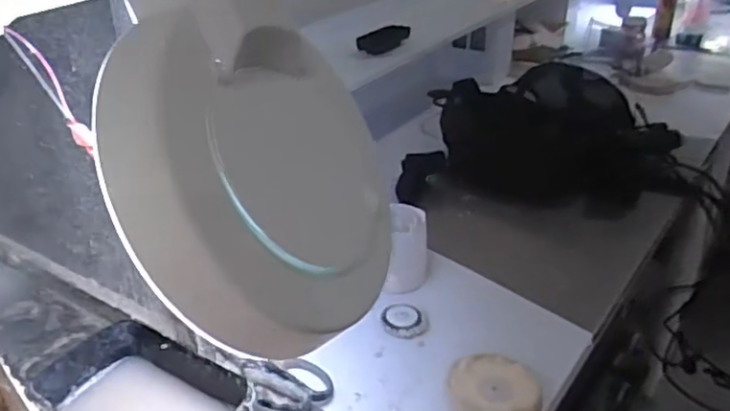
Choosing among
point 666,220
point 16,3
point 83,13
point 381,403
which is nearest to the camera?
point 16,3

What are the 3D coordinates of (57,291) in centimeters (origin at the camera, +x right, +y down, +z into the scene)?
(-38.3, 10.8, 74.3)

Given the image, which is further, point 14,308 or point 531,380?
point 14,308

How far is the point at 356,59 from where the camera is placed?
1095 millimetres

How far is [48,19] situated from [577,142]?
2.733 ft

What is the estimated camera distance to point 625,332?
4.794 feet

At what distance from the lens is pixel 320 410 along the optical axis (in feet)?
1.974

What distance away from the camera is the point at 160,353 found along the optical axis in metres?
0.600

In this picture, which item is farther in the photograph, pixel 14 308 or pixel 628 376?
pixel 628 376

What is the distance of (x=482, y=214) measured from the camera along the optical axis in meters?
0.988

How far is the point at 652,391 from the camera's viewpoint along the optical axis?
160.1 cm

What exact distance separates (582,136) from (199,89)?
2.887ft

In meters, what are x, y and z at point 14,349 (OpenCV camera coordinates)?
(-0.399, 0.165, 0.677)

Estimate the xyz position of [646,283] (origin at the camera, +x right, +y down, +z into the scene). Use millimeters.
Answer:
(588, 164, 1420)

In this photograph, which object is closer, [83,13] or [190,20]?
[190,20]

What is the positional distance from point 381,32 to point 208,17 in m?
0.814

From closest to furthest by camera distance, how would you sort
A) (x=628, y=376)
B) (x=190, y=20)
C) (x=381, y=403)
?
(x=190, y=20) < (x=381, y=403) < (x=628, y=376)

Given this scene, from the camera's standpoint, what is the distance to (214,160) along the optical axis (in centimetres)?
33.1

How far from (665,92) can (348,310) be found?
1.216m

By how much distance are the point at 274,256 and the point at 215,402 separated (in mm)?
264

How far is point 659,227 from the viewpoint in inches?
36.72

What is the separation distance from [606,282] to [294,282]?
71.0 centimetres

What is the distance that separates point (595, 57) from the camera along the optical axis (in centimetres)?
165.4
